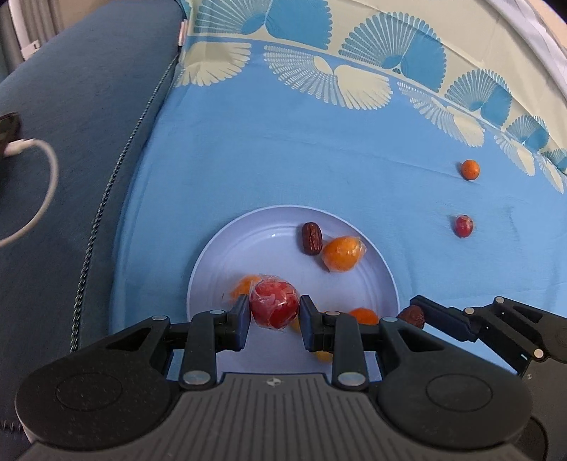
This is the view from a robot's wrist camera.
From where this photo was taken, how far away is pixel column 394, row 30? In cm, please. 37.4
If I'm looking through this camera, how far away is pixel column 177, row 65? In cm, please. 36.4
Find the distance between pixel column 177, row 65 and pixel column 392, row 150. In cm, please. 39.0
Depth of pixel column 392, row 150 from the viewer? In cm, please. 37.0
camera to pixel column 371, row 309 distance pls
In cm, please. 24.2
